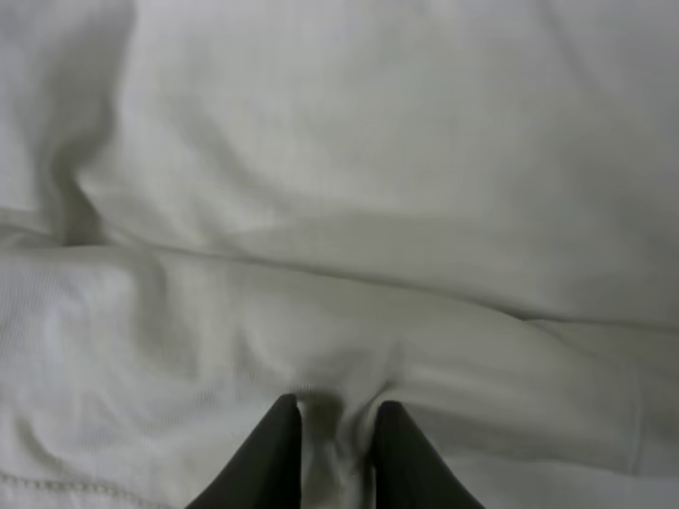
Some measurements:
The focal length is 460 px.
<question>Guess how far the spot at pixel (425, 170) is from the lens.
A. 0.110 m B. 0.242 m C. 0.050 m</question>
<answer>A. 0.110 m</answer>
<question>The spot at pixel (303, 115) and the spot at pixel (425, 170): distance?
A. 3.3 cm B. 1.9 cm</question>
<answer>A. 3.3 cm</answer>
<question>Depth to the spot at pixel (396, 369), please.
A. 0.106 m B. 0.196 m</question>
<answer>A. 0.106 m</answer>
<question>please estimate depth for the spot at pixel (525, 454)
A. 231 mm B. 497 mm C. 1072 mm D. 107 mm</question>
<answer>D. 107 mm</answer>
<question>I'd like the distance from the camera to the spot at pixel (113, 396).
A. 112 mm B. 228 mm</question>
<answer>A. 112 mm</answer>
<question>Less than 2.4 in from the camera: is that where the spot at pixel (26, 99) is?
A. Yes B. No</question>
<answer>B. No</answer>
